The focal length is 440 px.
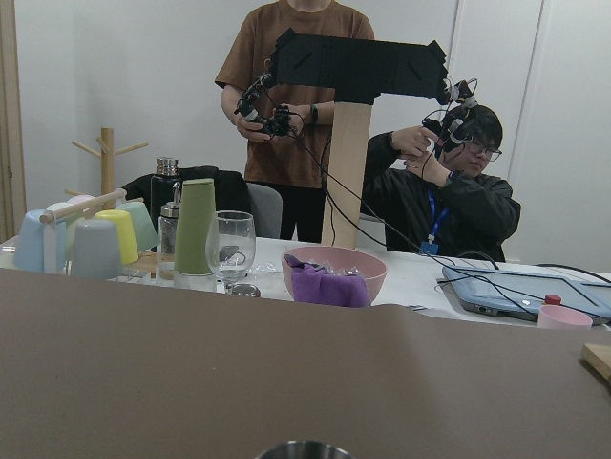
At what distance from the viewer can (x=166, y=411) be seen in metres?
0.361

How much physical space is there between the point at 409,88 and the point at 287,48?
31.6 cm

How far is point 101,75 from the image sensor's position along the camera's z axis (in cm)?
238.2

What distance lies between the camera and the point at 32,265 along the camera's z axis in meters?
0.668

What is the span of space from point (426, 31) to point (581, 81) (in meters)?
0.866

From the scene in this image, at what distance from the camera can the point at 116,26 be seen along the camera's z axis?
231.8cm

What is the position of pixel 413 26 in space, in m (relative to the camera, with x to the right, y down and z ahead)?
(0.562, -1.072, 2.314)

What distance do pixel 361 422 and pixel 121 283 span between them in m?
0.390

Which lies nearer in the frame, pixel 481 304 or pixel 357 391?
pixel 357 391

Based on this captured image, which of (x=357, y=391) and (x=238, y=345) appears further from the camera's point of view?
(x=238, y=345)

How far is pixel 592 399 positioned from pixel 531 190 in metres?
2.294

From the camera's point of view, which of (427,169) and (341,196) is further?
(427,169)

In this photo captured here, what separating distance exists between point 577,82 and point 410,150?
167.4 cm

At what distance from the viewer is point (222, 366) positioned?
1.417ft

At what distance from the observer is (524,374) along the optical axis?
470 millimetres

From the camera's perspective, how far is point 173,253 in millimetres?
815

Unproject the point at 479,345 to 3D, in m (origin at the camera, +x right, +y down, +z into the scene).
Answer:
(0.206, 0.135, 0.527)

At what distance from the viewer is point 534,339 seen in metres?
0.555

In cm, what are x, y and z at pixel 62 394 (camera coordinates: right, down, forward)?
(-20.3, 13.5, 36.9)

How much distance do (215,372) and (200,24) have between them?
229.7cm

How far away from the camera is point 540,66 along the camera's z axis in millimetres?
2327

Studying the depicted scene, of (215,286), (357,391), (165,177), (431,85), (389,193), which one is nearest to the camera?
(357,391)

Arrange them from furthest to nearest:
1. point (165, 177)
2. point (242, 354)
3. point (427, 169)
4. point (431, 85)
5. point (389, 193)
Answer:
point (389, 193) → point (427, 169) → point (431, 85) → point (165, 177) → point (242, 354)
